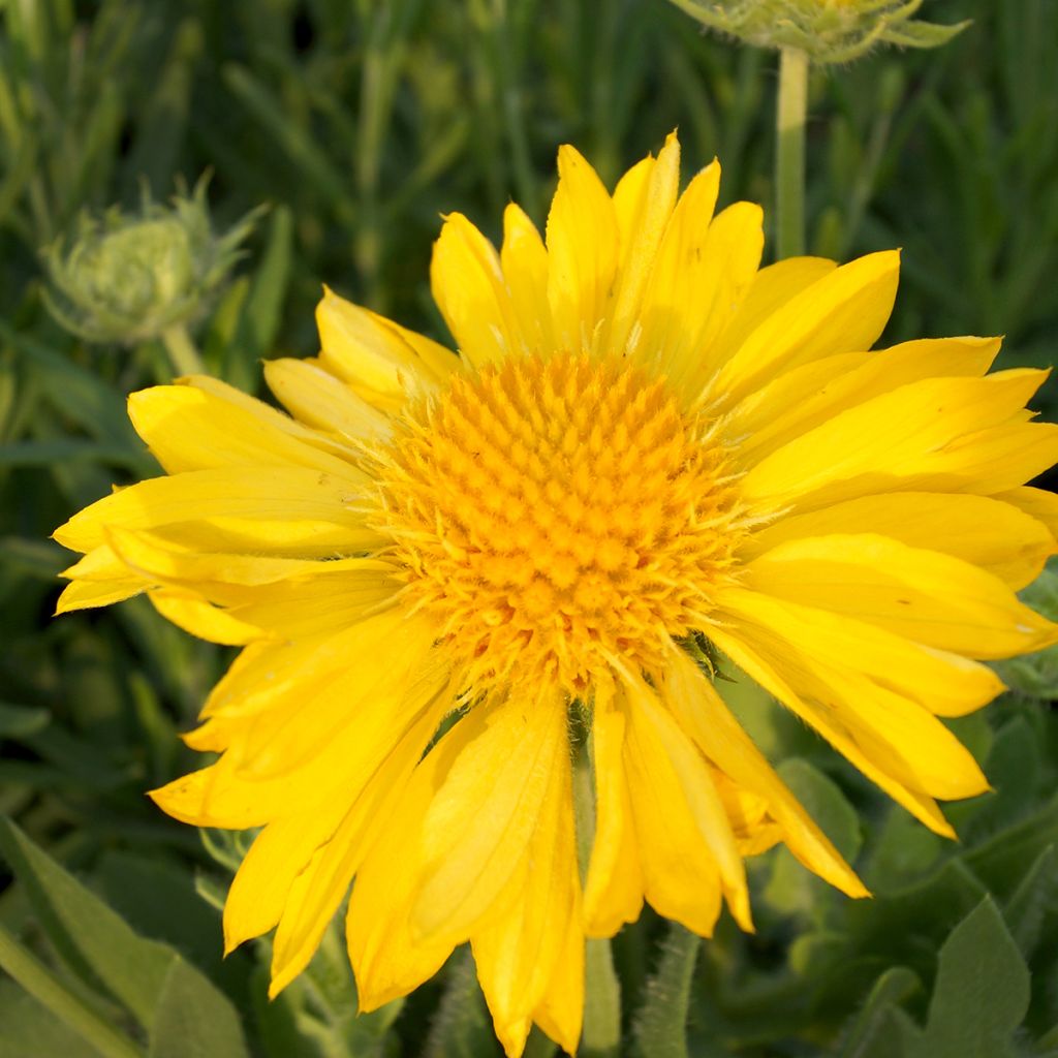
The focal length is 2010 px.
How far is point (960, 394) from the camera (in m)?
0.152
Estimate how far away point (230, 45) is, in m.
0.301
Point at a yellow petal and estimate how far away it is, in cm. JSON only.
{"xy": [235, 511], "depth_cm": 16.4}
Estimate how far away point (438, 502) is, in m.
0.165
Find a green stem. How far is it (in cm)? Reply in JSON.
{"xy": [790, 151], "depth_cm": 18.6}
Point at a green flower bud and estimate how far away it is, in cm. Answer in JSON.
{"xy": [141, 270], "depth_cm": 20.2}
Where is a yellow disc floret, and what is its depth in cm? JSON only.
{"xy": [560, 520], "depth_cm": 16.0}
